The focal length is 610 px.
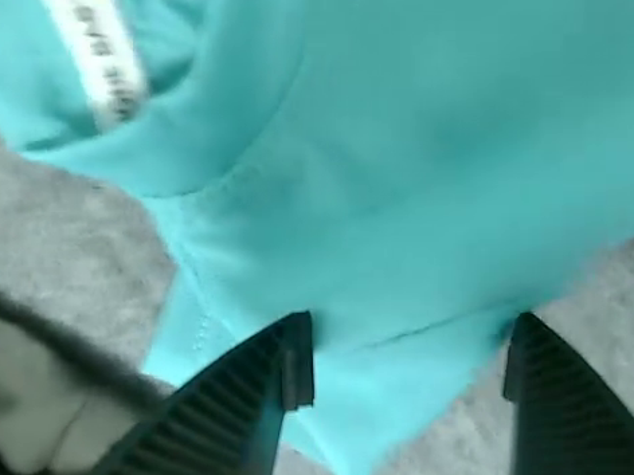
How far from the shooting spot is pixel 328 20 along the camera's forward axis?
0.123 metres

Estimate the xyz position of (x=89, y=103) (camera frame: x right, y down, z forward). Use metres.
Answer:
(-0.049, -0.029, 0.133)

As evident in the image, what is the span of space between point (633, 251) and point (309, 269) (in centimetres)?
6.9

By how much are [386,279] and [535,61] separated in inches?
2.11

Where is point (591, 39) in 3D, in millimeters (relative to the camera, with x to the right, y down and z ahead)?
(52, -38, 113)

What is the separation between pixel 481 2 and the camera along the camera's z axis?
118mm

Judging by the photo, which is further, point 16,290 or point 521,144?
point 16,290

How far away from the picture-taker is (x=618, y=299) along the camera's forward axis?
0.130 metres

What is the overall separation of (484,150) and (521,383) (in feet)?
0.152

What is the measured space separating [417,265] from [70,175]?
0.271 feet

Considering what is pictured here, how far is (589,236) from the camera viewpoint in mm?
125

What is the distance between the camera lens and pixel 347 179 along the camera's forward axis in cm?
12.7

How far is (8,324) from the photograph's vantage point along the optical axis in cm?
15.4

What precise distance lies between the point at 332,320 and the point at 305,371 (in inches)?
0.65

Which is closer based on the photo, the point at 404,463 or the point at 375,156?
the point at 375,156

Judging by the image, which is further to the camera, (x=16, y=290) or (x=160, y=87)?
(x=16, y=290)

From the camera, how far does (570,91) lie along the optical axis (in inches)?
4.53

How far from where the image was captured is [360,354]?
0.138 m

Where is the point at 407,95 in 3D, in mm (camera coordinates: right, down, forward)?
(19, -29, 123)

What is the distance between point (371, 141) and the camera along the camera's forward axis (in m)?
0.125

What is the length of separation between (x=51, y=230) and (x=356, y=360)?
7.9cm
